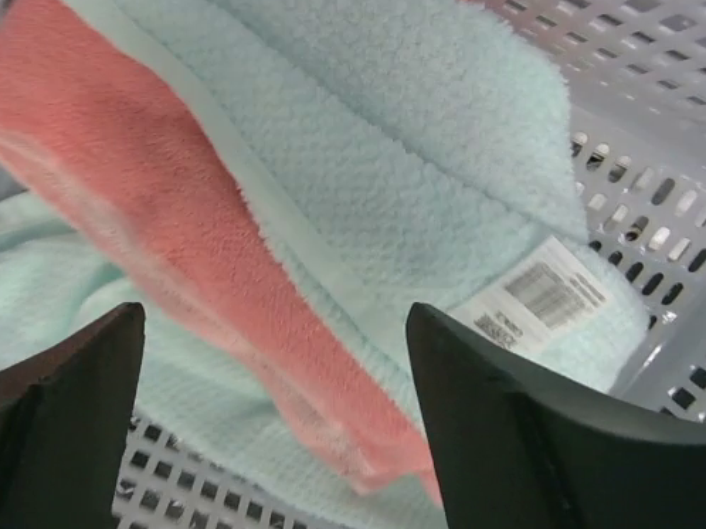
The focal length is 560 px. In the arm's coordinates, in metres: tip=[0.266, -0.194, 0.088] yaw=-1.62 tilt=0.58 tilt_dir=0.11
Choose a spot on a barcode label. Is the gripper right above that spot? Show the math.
Barcode label: at (547, 295)
Spot straight below the gripper: (288, 268)
Gap right in the image ≈ 0.079 m
Gap up in the image ≈ -0.001 m
Image right, in the arm's axes = (cos(yaw), sin(yaw)) = (cos(-1.62), sin(-1.62)) = (-0.049, -0.999)
Image up, in the arm's axes = (-sin(yaw), cos(yaw)) = (0.999, -0.049)
Move = gap right · image right + gap up · image up = 0.079 · (-0.049, -0.999) + (-0.001) · (0.999, -0.049) = (-0.005, -0.079) m
Target = tip + move = (0.266, -0.194) + (-0.005, -0.079) = (0.261, -0.273) m
Distance to move = √((-0.005)² + (-0.079)²) = 0.079 m
Lined up (within 0.02 m)? 0.079 ≥ 0.02, so no
